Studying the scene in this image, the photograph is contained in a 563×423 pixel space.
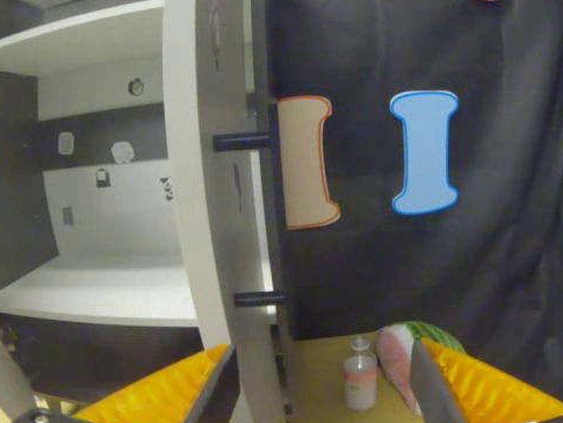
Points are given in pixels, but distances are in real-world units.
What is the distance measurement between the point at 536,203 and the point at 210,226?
0.87 metres

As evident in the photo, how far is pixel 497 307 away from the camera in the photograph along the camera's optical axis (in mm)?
868

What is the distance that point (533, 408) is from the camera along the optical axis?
2.98 inches

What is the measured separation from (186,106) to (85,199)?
61.2cm

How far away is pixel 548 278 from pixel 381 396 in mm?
581

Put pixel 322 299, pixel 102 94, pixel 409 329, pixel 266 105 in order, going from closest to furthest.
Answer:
pixel 266 105
pixel 102 94
pixel 409 329
pixel 322 299

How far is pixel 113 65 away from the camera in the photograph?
0.57m

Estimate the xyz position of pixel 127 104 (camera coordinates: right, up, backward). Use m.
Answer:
(-0.280, 0.212, -0.598)

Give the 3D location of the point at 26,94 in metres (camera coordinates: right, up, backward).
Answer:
(-0.478, 0.231, -0.534)

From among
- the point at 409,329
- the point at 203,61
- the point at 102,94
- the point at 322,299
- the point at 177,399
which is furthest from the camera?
the point at 322,299

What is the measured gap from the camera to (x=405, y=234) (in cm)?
77.9

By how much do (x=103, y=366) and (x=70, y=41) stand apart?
0.57 metres

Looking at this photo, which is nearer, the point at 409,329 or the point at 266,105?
the point at 266,105

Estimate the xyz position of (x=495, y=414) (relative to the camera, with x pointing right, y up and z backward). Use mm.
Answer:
(59, -68, -79)

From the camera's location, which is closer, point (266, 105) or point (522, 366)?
point (266, 105)

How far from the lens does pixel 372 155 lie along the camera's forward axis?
0.71 metres

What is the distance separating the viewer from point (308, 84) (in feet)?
2.17

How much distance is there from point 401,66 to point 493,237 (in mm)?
497

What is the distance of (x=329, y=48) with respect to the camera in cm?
63.3

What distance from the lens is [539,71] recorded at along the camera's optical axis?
0.61m

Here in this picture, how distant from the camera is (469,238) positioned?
0.77 metres

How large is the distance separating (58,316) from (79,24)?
440 mm

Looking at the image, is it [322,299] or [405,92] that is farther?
[322,299]
